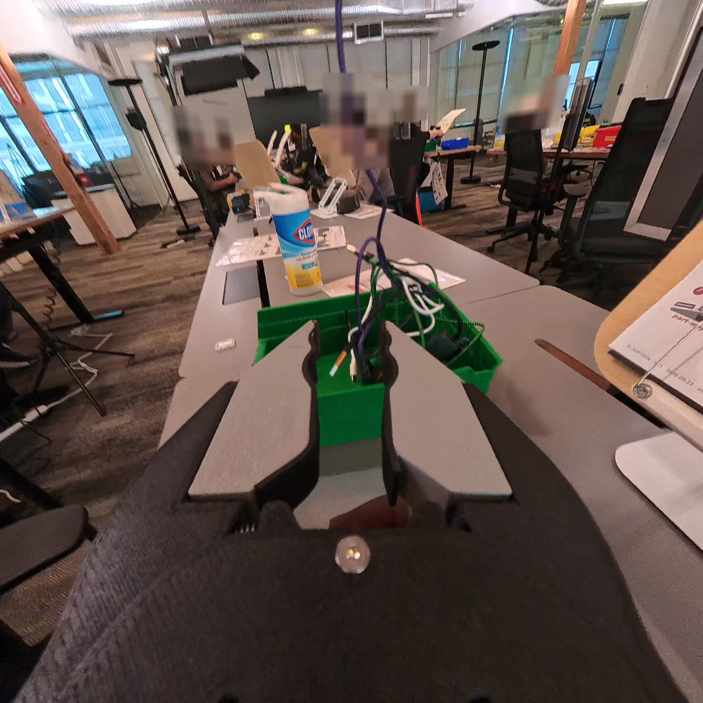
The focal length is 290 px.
[request] The point at (27, 470) nearer to the lens than the point at (59, 520)?
(A) Yes (B) No
[reply] (B)
[request] Is distance camera to the point at (260, 295) smaller than 0.3 m?
(A) No (B) Yes
[reply] (A)
[request] Which one's nearer, the point at (5, 383) or the point at (17, 110)?
(A) the point at (5, 383) (B) the point at (17, 110)
[reply] (A)
[request] Compute the depth of the point at (588, 610) in camera coordinates.
(A) 0.05 m (B) 0.09 m
[reply] (A)
[request] I'd like the distance from the camera to the point at (110, 440).
(A) 8.84 m (B) 4.81 m (C) 2.62 m (D) 1.42 m
[reply] (D)
